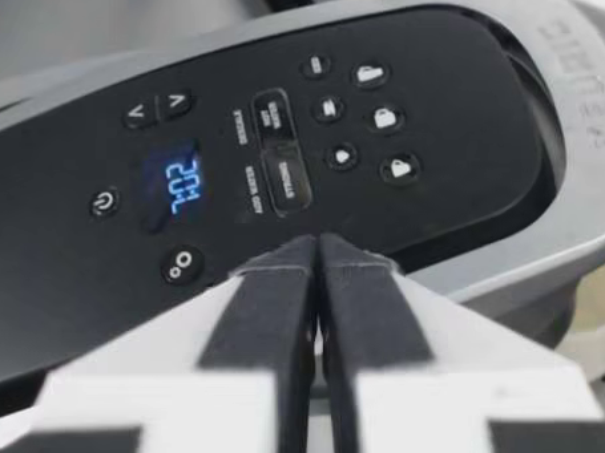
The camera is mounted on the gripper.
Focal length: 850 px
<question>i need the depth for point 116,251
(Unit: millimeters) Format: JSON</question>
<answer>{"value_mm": 219}</answer>
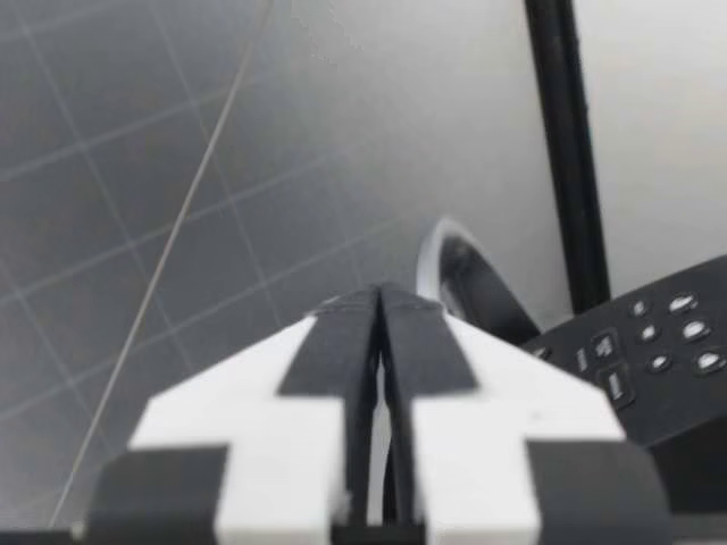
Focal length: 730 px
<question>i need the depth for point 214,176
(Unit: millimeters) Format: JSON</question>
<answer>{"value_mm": 330}</answer>
